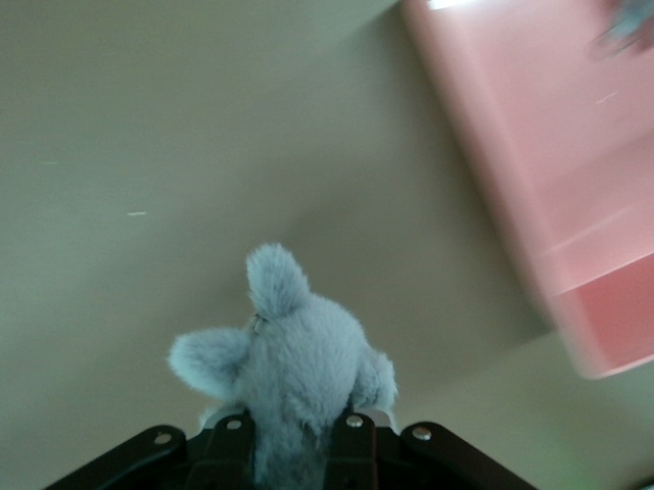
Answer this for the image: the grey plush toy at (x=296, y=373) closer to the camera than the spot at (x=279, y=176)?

yes

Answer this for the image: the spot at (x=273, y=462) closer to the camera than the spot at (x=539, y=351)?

yes

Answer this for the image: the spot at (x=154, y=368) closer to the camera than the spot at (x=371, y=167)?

no

